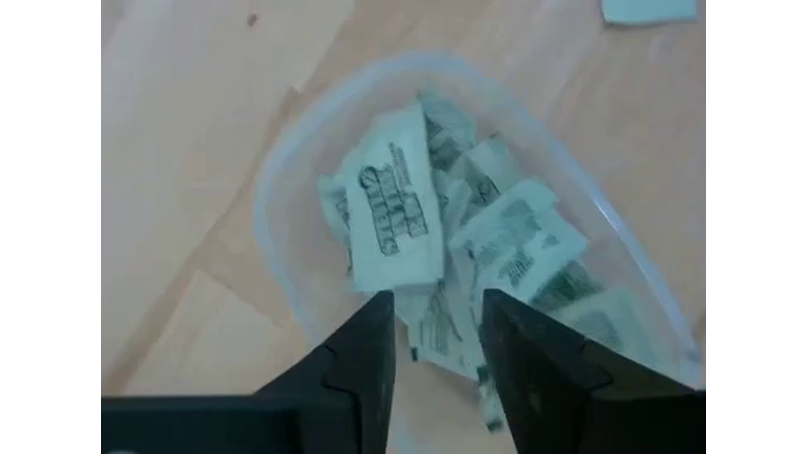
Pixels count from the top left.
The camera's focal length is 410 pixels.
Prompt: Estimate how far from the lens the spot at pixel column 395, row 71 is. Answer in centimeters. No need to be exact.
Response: 17

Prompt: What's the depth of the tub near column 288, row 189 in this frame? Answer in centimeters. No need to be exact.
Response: 18

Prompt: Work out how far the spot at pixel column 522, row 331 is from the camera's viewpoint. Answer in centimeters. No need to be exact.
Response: 8

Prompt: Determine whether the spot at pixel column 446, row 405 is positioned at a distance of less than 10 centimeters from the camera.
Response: No

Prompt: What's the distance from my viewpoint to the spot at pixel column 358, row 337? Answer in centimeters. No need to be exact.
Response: 8

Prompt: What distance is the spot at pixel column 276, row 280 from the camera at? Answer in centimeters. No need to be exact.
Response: 18

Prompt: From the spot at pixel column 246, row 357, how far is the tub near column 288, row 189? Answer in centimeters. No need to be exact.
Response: 8

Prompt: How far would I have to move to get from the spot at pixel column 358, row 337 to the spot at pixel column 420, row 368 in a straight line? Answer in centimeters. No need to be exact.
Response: 11

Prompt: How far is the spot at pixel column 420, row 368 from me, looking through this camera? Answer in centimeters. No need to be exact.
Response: 18

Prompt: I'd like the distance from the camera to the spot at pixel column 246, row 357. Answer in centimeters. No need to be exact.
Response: 19

